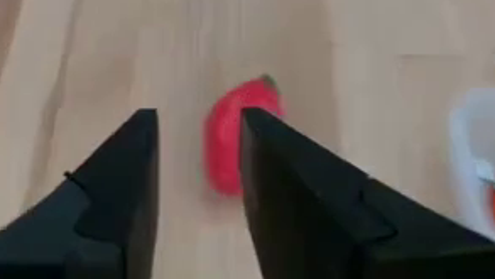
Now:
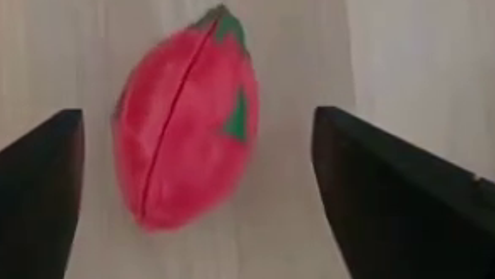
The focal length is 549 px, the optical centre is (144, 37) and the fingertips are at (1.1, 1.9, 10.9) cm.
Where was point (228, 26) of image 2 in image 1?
[268, 83]
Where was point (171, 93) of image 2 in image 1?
[234, 116]
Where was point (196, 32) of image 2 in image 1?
[250, 85]
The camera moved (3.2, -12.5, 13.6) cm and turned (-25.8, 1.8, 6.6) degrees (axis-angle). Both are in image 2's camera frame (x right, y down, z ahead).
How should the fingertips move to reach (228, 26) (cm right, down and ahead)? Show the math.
In image 1: (268, 83)
Lens distortion: small
Corrected for the turn = (268, 83) rotated by (25.8, -1.8, -6.6) degrees = (248, -188)
Shift in y = -188 - 26 = -214 px
Pixels from centre = -188 - 37 = -225 px
Depth = (focal length * move down - pixels from centre * move ahead) / shift = (549 * (-12.5) - (-225) * 13.6) / (-214) = (-6862.5 - (-3060)) / (-214) = -3802.5 / (-214) = 17.8 cm
Right of the camera = (x - centre x) * depth / focal length = (228 - 144) * 17.8 / 549 = 2.7 cm
Down from the camera = (y - centre y) * depth / focal length = (26 - 37) * 17.8 / 549 = -0.4 cm
From the fingertips = (right, down, depth) - fingertips = (2.7, -0.4, 17.8) - (1.1, 1.9, 10.9) = (1.6, -2.3, 6.9) cm
Between the fingers? no
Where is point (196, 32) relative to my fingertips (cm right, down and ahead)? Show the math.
In image 1: (250, 85)
Lens distortion: small
Corrected for the turn = (250, 85) rotated by (25.8, -1.8, -6.6) degrees = (229, -183)
Shift in y = -183 - 32 = -215 px
Pixels from centre = -183 - 37 = -220 px
Depth = (focal length * move down - pixels from centre * move ahead) / shift = (549 * (-12.5) - (-220) * 13.6) / (-215) = (-6862.5 - (-2992)) / (-215) = -3870.5 / (-215) = 18.0 cm
Right of the camera = (x - centre x) * depth / focal length = (196 - 144) * 18.0 / 549 = 1.7 cm
Down from the camera = (y - centre y) * depth / focal length = (32 - 37) * 18.0 / 549 = -0.2 cm
From the fingertips = (right, down, depth) - fingertips = (1.7, -0.2, 18.0) - (1.1, 1.9, 10.9) = (0.6, -2.1, 7.1) cm
Between the fingers? no
